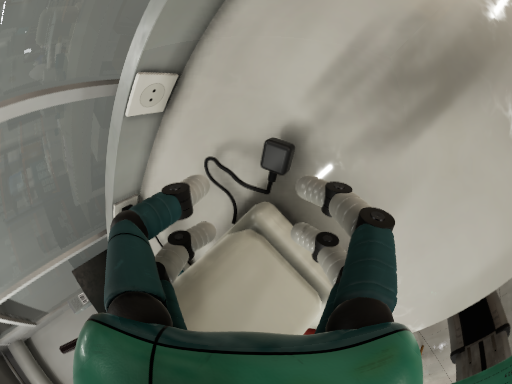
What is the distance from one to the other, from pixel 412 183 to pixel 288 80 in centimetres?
20.8

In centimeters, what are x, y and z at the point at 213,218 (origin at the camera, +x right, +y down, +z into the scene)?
(-8.6, 5.4, 39.4)

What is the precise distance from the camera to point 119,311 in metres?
0.034

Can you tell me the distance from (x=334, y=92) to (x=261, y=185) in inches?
6.83

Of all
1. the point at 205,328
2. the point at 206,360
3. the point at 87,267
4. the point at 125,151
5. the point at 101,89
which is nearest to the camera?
the point at 206,360

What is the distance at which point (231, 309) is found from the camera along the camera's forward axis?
165mm

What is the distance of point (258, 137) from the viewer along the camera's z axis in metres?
0.282

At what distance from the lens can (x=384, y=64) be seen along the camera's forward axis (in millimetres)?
164

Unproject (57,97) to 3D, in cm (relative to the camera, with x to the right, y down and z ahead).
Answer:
(-53.4, -25.4, 29.7)

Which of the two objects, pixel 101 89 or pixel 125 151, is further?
pixel 101 89

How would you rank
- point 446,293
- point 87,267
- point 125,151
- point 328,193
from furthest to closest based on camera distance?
point 87,267 > point 125,151 > point 446,293 > point 328,193

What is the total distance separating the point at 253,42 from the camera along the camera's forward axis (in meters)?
0.227

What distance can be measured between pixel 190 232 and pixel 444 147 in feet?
0.937

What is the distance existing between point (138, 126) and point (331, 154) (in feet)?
1.138

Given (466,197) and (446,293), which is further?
(446,293)

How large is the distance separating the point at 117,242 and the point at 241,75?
0.276 m

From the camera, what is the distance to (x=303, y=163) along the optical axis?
263 mm

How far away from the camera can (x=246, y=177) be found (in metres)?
0.318

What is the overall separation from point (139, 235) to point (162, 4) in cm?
29.3

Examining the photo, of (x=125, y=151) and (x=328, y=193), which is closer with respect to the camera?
(x=328, y=193)

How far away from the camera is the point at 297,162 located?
26.7cm

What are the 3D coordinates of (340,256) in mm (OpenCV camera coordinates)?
(49, 37, 104)

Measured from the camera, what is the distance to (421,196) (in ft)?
0.637
